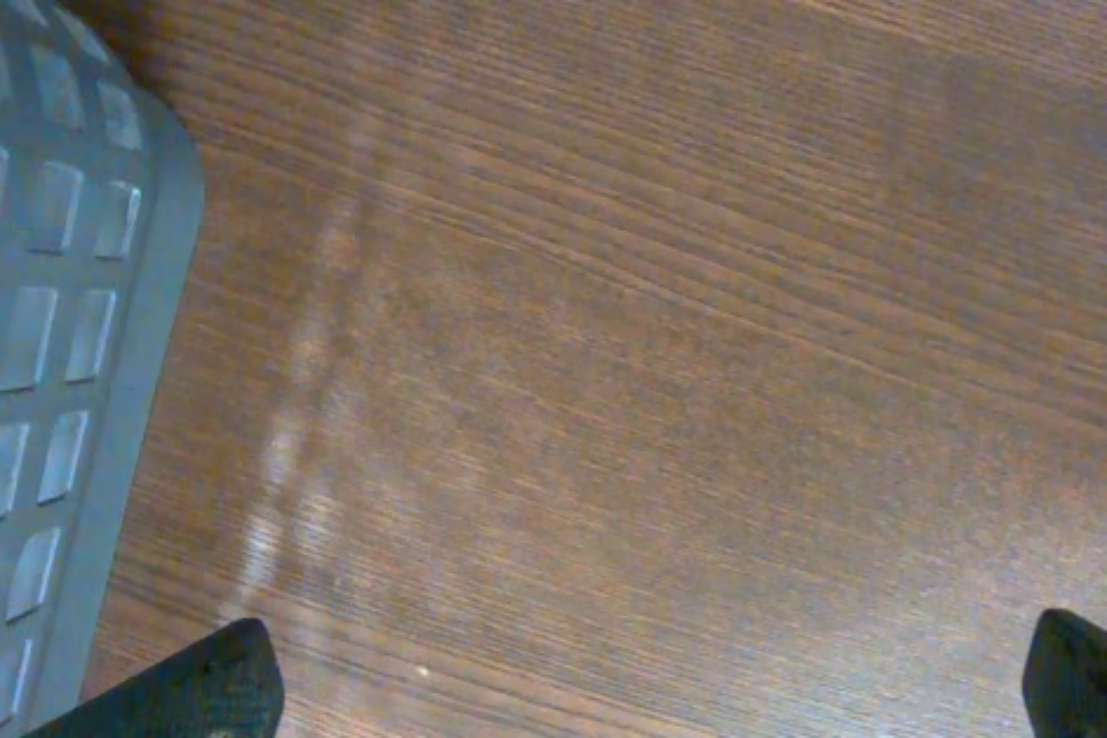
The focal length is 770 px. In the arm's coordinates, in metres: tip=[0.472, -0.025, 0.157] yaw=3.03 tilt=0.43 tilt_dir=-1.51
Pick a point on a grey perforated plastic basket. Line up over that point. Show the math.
Grey perforated plastic basket: at (52, 172)
Going straight down, the gripper lands at: (690, 469)
Error right in the image: about -0.154 m
Error up in the image: about 0.081 m
Image right, in the arm's axes = (cos(yaw), sin(yaw)) = (cos(3.03), sin(3.03)) = (-0.994, 0.111)
Image up, in the arm's axes = (-sin(yaw), cos(yaw)) = (-0.111, -0.994)
Move = error right * image right + error up * image up = -0.154 * (-0.994, 0.111) + 0.081 * (-0.111, -0.994) = (0.144, -0.098) m
Target = tip + move = (0.472, -0.025) + (0.144, -0.098) = (0.616, -0.123) m
Length of the move = sqrt(0.144^2 + (-0.098)^2) = 0.174 m
Lined up before moving (within 0.02 m)? 0.174 >= 0.02, so no
